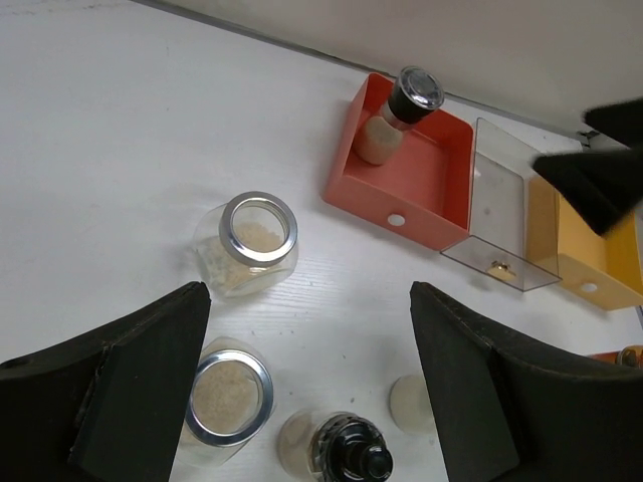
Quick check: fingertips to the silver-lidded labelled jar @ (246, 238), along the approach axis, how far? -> The remaining forward travel before the fingers are even with the silver-lidded labelled jar @ (246, 238) is 13.9 cm.
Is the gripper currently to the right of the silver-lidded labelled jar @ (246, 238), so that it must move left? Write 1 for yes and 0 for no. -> 1
